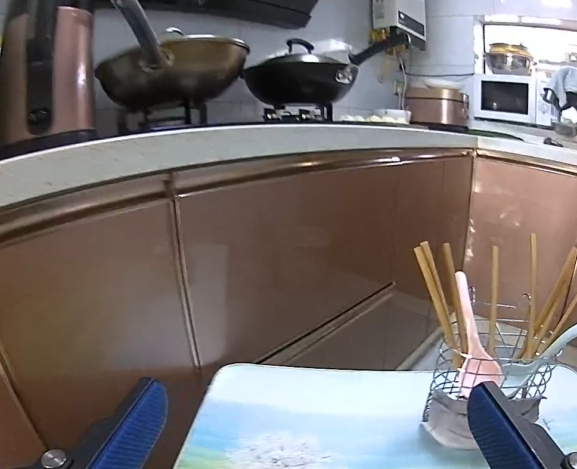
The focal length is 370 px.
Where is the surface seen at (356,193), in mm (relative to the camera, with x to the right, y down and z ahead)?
(132, -81, 711)

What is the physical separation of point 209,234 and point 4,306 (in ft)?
0.925

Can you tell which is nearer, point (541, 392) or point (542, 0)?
point (541, 392)

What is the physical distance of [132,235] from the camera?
40.7 centimetres

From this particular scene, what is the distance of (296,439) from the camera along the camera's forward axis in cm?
39.0

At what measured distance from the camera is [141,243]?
1.372 ft

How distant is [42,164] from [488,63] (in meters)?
1.923

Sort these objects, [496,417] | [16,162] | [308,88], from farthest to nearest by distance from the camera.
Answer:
[308,88] > [16,162] > [496,417]

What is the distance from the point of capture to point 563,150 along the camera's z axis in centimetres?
96.1

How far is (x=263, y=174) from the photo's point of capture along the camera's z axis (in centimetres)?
53.3

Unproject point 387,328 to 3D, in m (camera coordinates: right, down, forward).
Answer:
(0.265, 0.249, 0.935)

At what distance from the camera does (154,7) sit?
32.80 inches

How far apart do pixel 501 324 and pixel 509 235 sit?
14.50 inches

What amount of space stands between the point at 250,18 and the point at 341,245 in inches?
33.20

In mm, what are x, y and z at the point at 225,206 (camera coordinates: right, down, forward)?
(-87, -39, 497)

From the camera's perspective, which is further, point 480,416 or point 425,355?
point 425,355

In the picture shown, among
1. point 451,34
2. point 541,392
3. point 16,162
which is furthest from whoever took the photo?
point 451,34

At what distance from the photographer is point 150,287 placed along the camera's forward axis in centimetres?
43.6

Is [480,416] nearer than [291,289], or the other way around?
[480,416]

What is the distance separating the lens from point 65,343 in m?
0.359

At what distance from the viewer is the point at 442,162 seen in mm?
998

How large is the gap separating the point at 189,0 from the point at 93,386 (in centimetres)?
97.6

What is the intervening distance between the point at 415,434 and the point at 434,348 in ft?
3.287
